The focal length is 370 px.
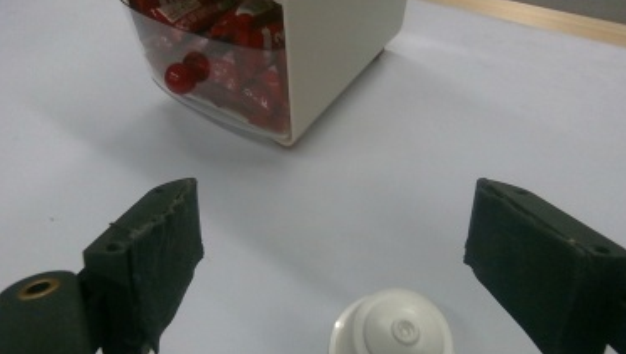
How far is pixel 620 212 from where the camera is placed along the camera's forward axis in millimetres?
209

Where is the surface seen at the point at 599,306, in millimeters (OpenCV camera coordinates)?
(50, 23, 66)

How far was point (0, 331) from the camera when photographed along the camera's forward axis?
0.160 feet

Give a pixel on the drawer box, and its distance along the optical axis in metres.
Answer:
(339, 39), 0.211 metres

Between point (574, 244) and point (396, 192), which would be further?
point (396, 192)

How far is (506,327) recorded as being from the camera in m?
0.169

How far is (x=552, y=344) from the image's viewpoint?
0.231ft

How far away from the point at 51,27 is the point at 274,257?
13.76 inches

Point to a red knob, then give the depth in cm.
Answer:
(178,74), 19.5 cm

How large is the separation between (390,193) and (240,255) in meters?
0.093

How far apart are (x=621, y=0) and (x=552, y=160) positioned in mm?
2287

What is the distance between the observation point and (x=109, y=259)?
0.198 feet

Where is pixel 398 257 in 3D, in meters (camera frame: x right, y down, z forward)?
(0.044, 0.042, 0.192)

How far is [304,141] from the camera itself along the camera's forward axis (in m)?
0.246

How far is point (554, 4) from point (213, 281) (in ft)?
7.466

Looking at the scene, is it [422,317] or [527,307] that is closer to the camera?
[527,307]

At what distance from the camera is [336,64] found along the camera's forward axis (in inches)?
8.72

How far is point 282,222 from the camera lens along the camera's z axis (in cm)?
20.6

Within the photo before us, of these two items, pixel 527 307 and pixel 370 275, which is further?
pixel 370 275
